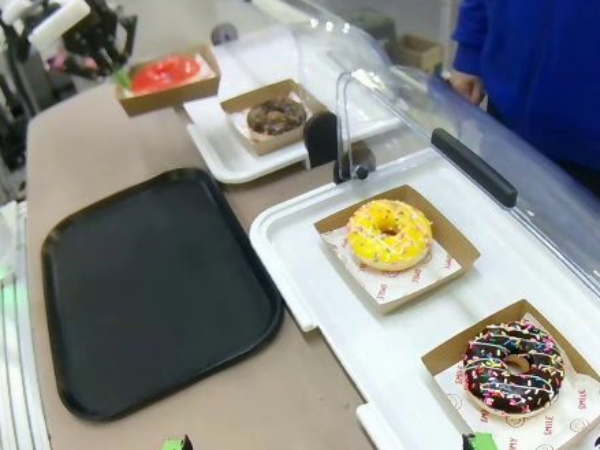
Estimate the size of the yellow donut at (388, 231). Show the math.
Actual span: about 9.1 cm
Edge pixels: (347, 235), (431, 235)
Span in pixels = 431 - 347 = 84 px
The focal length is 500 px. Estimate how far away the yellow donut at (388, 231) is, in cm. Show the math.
Distance from the camera = focal length * actual span / span in pixels = 500 * 9.1 / 84 = 54.2 cm
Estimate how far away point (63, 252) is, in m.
0.60
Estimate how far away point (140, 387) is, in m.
0.47
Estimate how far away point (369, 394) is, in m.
0.44
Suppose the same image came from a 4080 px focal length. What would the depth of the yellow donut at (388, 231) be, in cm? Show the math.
Distance from the camera = focal length * actual span / span in pixels = 4080 * 9.1 / 84 = 442.0 cm
